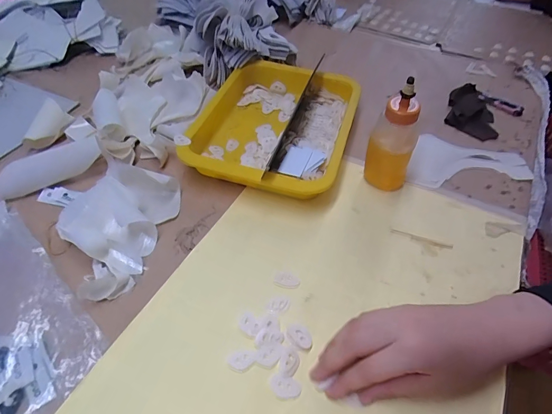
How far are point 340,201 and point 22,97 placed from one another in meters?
0.50

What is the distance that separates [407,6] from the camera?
3.336ft

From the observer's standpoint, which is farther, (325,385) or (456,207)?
(456,207)

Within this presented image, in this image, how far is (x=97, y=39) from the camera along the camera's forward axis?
2.087 feet

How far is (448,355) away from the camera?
0.886 ft

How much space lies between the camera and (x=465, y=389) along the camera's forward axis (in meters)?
0.29

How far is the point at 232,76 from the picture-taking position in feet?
1.76

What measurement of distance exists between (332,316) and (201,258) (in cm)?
14.5

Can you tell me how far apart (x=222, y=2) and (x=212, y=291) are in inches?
17.15

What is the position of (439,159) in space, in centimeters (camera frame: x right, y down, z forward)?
(21.9, -6.4, 48.4)

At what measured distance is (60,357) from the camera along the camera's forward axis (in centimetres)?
30.7

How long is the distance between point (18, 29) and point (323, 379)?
0.72 meters

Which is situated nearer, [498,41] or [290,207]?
[290,207]

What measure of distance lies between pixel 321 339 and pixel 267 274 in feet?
0.27

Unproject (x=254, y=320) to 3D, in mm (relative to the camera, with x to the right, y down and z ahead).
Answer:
(-20, 107, 338)

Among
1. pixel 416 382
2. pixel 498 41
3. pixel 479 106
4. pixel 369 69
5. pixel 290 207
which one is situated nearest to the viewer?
pixel 416 382

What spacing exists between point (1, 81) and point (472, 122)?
2.420 ft

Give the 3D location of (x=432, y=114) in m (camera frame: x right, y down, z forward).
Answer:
(0.240, -0.141, 0.553)

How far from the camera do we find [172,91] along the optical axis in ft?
1.77

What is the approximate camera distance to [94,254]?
36.1 cm

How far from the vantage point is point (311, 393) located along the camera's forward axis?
0.990ft

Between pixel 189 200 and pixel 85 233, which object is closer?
pixel 85 233

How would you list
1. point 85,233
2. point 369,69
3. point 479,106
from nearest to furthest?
point 85,233, point 479,106, point 369,69
